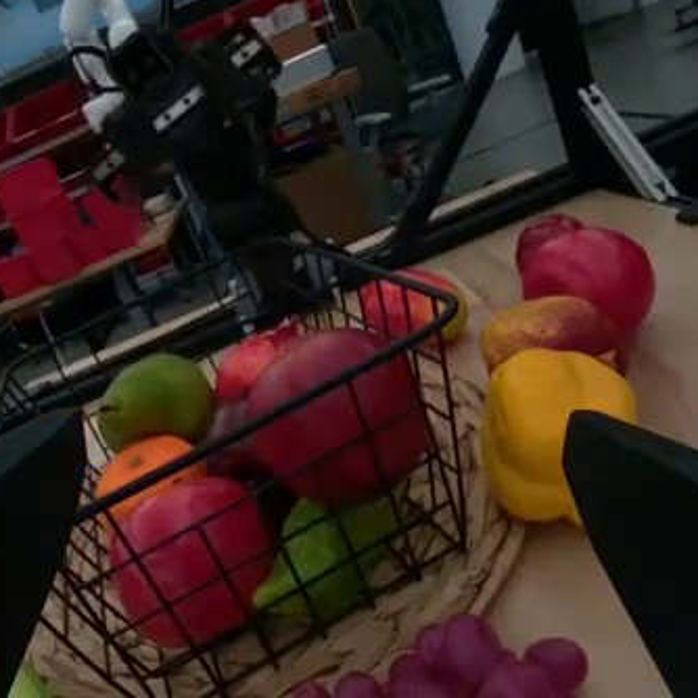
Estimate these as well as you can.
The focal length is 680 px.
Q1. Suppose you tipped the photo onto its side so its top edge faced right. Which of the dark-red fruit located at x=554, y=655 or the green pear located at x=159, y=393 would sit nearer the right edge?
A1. The green pear

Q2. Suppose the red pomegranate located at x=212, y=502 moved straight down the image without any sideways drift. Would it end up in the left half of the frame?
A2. Yes

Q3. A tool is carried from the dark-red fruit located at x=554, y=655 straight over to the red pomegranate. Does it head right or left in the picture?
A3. Left

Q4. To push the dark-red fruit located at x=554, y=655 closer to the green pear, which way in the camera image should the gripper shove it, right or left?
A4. Left

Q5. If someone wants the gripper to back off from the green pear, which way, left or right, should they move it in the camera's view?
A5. Right

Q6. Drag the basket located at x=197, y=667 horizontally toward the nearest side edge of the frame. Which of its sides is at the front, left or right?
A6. Left

